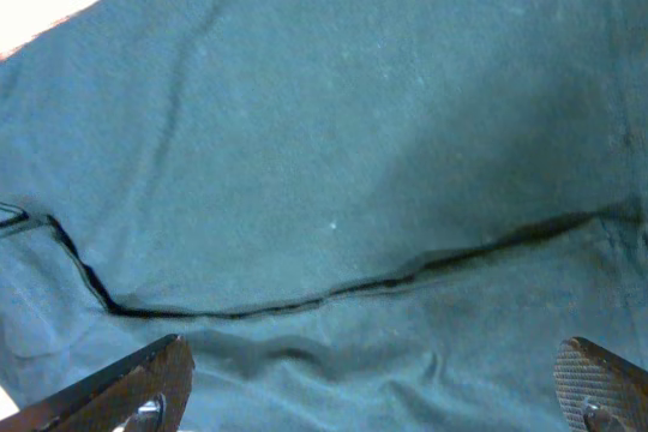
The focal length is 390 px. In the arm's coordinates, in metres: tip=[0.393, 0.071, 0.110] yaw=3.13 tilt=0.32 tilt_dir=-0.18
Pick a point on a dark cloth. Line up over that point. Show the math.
Dark cloth: at (361, 187)
Going straight down, the gripper lands at: (445, 203)
Offset right in the picture ≈ -0.046 m
Offset up in the picture ≈ 0.003 m
Picture right, in the arm's axes = (cos(yaw), sin(yaw)) = (cos(3.13), sin(3.13)) = (-1.000, 0.012)
Picture up, in the arm's axes = (-sin(yaw), cos(yaw)) = (-0.012, -1.000)
Move = offset right · picture right + offset up · picture up = -0.046 · (-1.000, 0.012) + 0.003 · (-0.012, -1.000) = (0.046, -0.004) m
New position = tip + move = (0.393, 0.071) + (0.046, -0.004) = (0.439, 0.067) m
Length of the move = √(0.046² + (-0.004)²) = 0.046 m
Lined up to begin with (within 0.02 m)? 0.046 ≥ 0.02, so no
